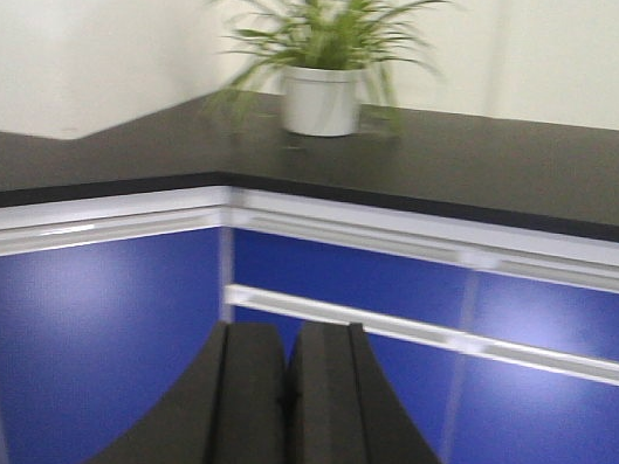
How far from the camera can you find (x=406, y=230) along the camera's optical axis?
84.5 centimetres

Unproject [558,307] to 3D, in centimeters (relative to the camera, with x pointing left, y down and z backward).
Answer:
(-35.6, 10.9, -84.6)

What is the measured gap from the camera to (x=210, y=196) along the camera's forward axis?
870 mm

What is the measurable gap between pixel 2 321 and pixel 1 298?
3.7 centimetres

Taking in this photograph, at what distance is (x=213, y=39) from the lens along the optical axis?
55.46 inches

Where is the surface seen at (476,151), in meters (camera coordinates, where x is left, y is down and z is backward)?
(-0.301, -0.146, -1.048)

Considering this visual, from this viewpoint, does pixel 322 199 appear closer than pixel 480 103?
Yes

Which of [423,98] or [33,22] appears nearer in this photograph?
[33,22]

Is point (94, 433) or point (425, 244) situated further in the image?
point (94, 433)

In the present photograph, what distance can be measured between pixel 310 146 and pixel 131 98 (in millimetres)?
383

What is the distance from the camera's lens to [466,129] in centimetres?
120.1

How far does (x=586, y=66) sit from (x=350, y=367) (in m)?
1.499

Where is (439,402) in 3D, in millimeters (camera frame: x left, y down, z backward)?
(-209, 275, -948)

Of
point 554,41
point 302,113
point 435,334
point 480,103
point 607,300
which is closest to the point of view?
point 607,300

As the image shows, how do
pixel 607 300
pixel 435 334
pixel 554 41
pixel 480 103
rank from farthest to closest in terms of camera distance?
1. pixel 480 103
2. pixel 554 41
3. pixel 435 334
4. pixel 607 300

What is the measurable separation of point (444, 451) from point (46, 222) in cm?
72.4

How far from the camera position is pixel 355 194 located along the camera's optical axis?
2.736 feet

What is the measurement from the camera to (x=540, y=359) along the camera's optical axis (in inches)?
34.58

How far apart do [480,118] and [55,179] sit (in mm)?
932

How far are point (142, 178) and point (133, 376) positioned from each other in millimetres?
340

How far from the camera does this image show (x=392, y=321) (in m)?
0.913

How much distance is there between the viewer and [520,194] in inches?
33.16

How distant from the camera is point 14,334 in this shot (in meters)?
0.826
